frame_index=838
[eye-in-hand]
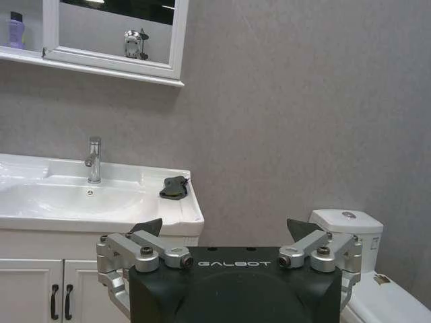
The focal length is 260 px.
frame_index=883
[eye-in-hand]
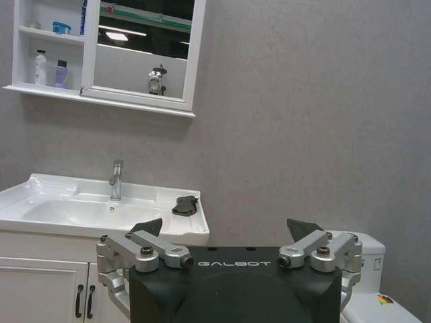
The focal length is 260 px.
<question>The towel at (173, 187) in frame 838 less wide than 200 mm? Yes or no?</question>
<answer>Yes</answer>
